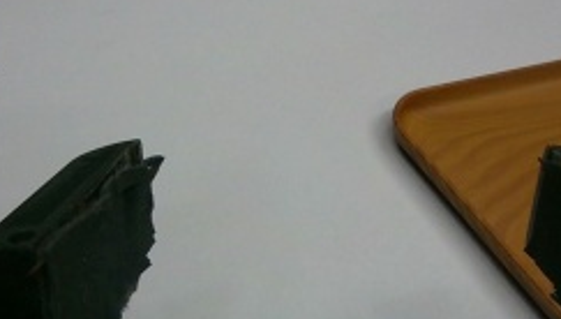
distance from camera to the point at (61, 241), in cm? About 7 centimeters.
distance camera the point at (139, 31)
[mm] About 346 millimeters.
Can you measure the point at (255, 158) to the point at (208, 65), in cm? About 9 centimeters.
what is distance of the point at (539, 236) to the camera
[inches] About 4 inches.
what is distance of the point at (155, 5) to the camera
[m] About 0.38 meters.
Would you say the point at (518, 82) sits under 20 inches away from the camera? Yes.
